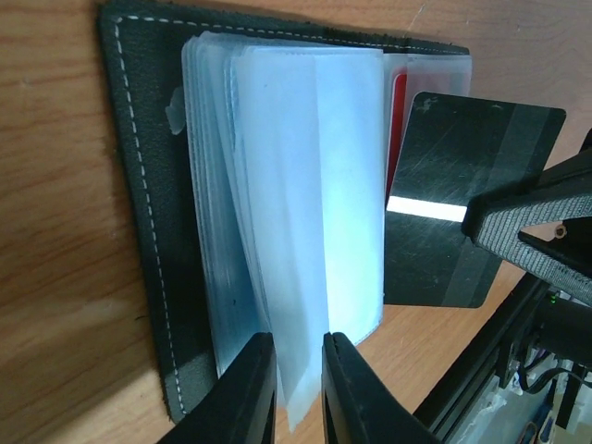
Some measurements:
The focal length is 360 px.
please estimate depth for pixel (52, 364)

7.6 centimetres

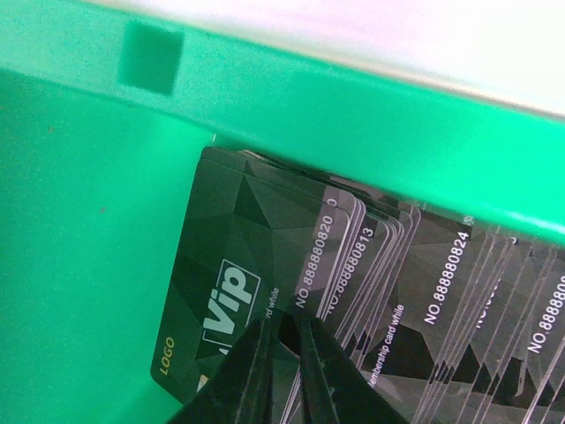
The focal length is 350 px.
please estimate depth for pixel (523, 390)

9.6 centimetres

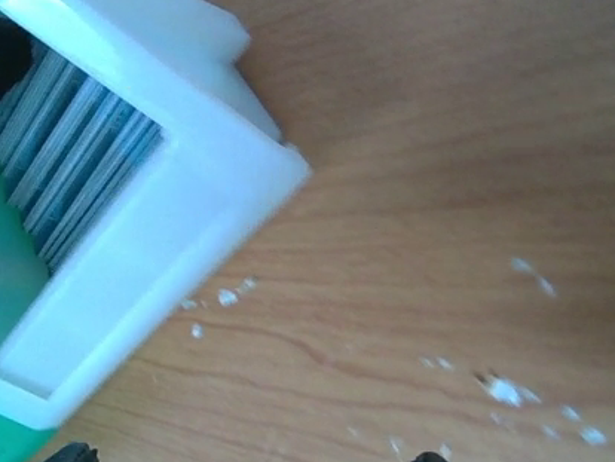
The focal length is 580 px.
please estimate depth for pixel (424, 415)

13.7 centimetres

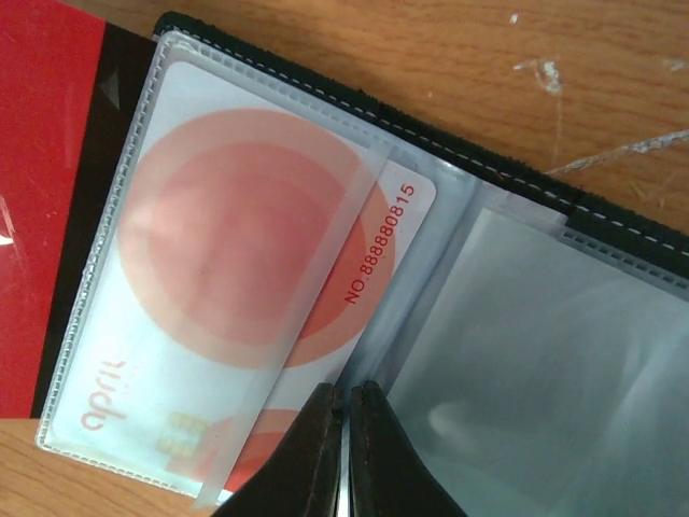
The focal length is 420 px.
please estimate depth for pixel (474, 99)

8.4 centimetres

